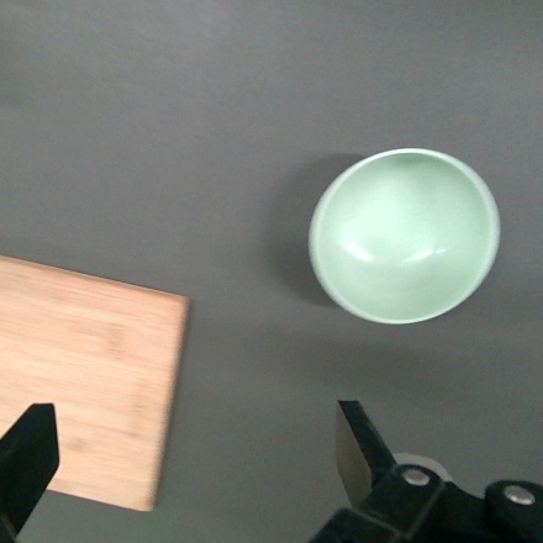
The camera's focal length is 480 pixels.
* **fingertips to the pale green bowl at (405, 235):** 0.294 metres
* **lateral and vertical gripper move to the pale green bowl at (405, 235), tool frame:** right by 0.158 metres, up by 0.055 metres
